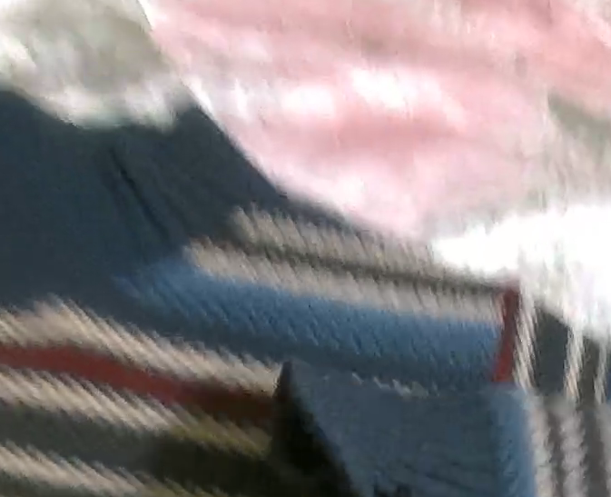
Quick one: depth of pixel x=313, y=42? Tell me briefly. Answer: Pixel x=313, y=42 sits about 28.4 centimetres away.
Not the pixel distance, the real one: how far is pixel x=284, y=283 from pixel x=525, y=392? Tell me briefly. Answer: I'd say 9.7 centimetres.
Depth to pixel x=540, y=352, please. Tell me briefly. Answer: Roughly 20.5 centimetres.
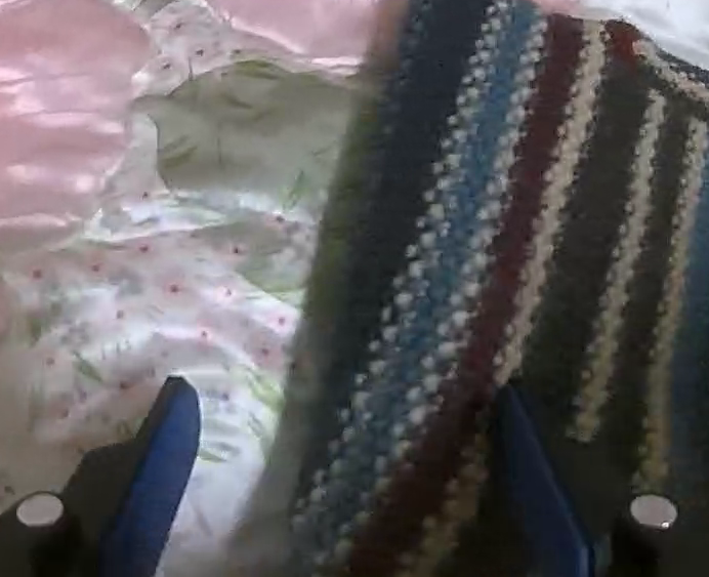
Quick one: depth of pixel x=677, y=297? Tell me briefly. Answer: Pixel x=677, y=297 sits about 15.7 centimetres away.
Not the pixel distance, the real one: how far is pixel x=248, y=427 from pixel x=501, y=203? Tell me briefly. Answer: I'd say 7.9 centimetres.
Depth to pixel x=248, y=427, please. Tell me briefly. Answer: Roughly 13.5 centimetres.
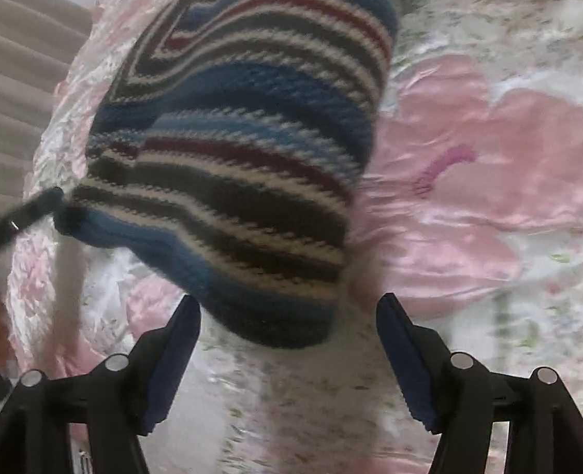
Quick one: depth of pixel x=441, y=37? Tell me briefly. Answer: Pixel x=441, y=37 sits about 17.1 centimetres away.
Not the pixel distance, the real one: how far is pixel x=87, y=40 from pixel x=147, y=319? Tell me briefly. Answer: I'd say 75.1 centimetres.
Depth to pixel x=147, y=319, please. Tell me briefly. Answer: Roughly 25.1 centimetres.
